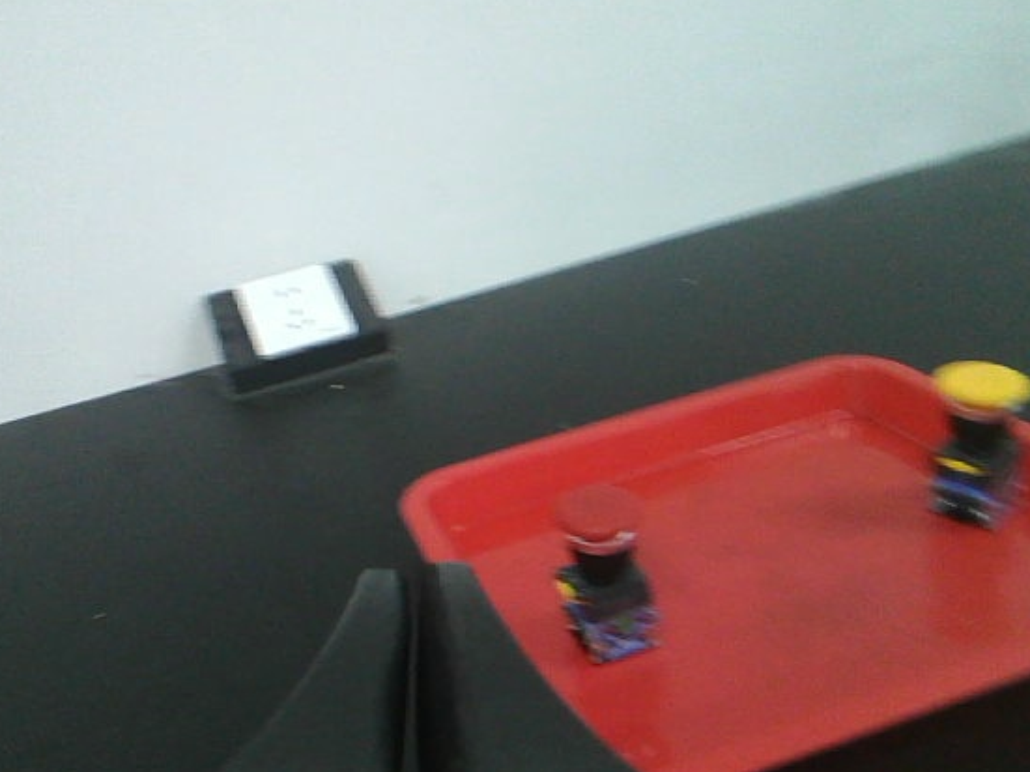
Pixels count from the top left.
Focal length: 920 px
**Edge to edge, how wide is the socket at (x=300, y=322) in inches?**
5.6

